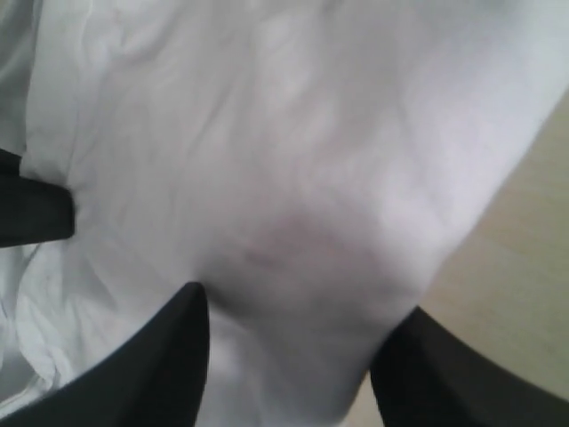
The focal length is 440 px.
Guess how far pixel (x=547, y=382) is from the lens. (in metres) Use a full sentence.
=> In camera coordinates, pixel (x=547, y=382) has a depth of 0.12 metres.
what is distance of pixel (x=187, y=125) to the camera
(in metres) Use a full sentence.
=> The camera sees pixel (x=187, y=125) at a depth of 0.15 metres.
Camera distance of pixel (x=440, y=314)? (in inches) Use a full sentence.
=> The z-distance from the camera to pixel (x=440, y=314) is 5 inches.
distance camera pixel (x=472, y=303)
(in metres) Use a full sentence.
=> The z-distance from the camera to pixel (x=472, y=303) is 0.13 metres.
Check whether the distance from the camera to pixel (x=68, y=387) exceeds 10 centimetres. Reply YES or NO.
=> NO
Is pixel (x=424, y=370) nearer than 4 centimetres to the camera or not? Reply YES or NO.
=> NO
